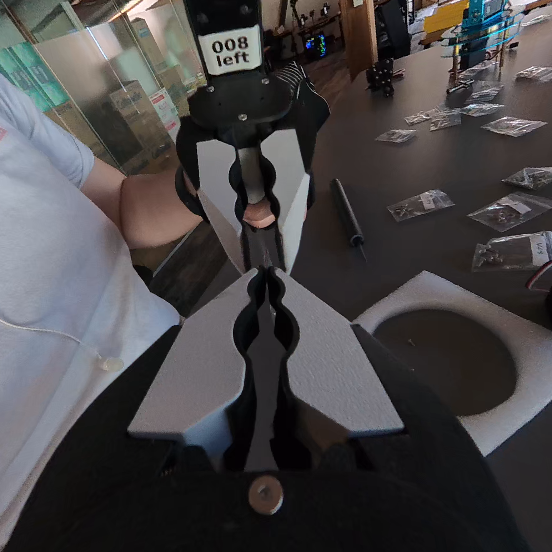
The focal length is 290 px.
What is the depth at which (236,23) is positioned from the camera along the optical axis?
0.187m

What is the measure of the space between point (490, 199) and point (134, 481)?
15.02 inches

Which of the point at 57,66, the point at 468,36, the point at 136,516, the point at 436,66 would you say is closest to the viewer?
the point at 136,516

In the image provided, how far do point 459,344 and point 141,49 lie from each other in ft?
11.228

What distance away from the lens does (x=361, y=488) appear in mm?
49

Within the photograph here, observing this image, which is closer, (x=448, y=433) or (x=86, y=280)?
(x=448, y=433)

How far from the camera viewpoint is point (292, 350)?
85 mm

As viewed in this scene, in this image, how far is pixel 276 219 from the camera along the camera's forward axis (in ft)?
0.578

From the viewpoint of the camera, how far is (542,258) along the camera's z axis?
0.233 meters

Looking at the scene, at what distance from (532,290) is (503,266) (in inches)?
1.17

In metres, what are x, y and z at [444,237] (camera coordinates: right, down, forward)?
(0.168, -0.037, 0.295)

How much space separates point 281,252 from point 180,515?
130 millimetres

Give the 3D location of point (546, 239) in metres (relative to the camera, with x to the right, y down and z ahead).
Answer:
(0.220, -0.028, 0.242)

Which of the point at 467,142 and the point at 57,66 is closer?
the point at 467,142

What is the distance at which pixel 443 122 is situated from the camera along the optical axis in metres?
0.481

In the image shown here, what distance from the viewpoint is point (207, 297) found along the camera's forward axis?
359 millimetres

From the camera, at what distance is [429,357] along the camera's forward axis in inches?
8.23

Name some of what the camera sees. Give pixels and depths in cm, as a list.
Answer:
- black screwdriver (349, 211): 36.2 cm
- bag (265, 252): 37.3 cm
